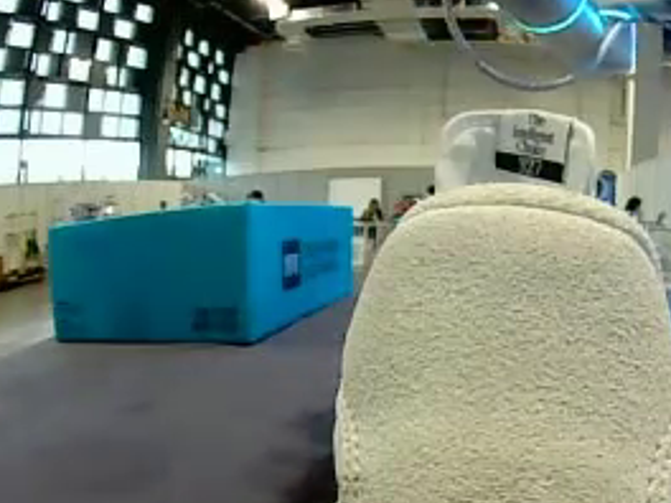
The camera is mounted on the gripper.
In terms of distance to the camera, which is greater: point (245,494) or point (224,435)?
point (224,435)
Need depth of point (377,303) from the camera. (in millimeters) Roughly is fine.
roughly 95 millimeters
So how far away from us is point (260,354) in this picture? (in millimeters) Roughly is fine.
roughly 496 millimeters
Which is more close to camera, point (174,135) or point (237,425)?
point (237,425)
